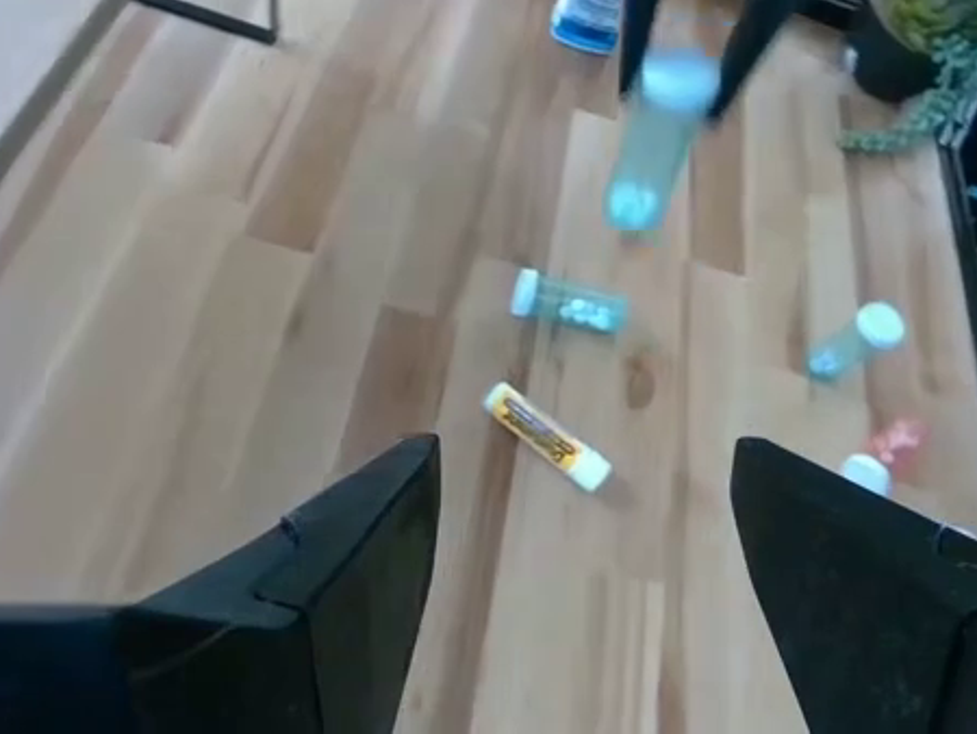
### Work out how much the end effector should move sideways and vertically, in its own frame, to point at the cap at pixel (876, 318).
Right 0.184 m, down 0.066 m

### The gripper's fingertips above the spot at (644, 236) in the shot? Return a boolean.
False

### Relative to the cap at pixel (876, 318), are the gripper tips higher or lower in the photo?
Lower

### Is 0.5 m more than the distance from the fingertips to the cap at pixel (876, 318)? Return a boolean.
True

